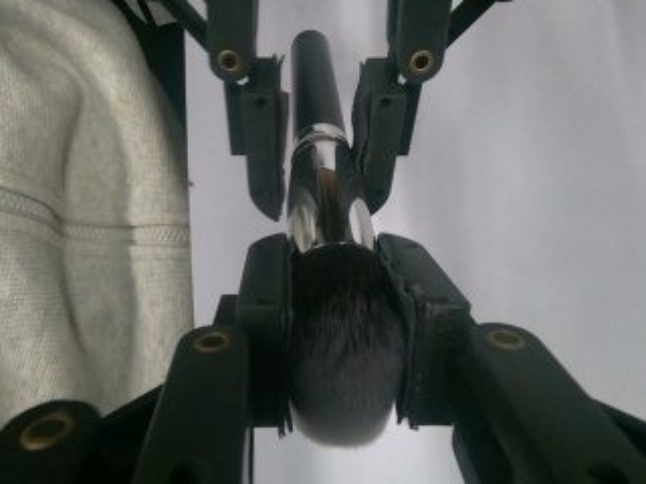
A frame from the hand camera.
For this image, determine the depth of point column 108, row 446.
5.9 centimetres
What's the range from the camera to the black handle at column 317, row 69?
15.4 centimetres
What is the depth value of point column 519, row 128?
19.7 centimetres
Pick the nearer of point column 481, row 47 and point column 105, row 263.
point column 481, row 47
